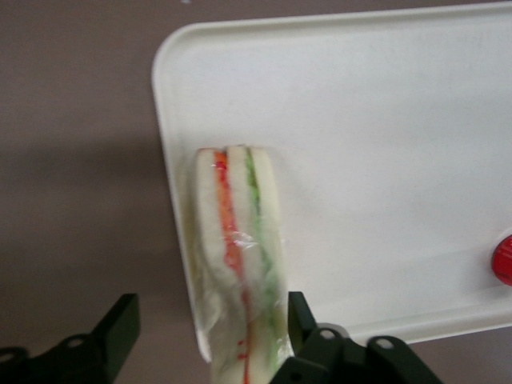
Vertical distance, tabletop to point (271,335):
10 cm.
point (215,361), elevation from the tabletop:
9 cm.
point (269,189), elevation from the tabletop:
5 cm.
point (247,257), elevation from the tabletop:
8 cm.
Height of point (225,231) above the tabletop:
7 cm.
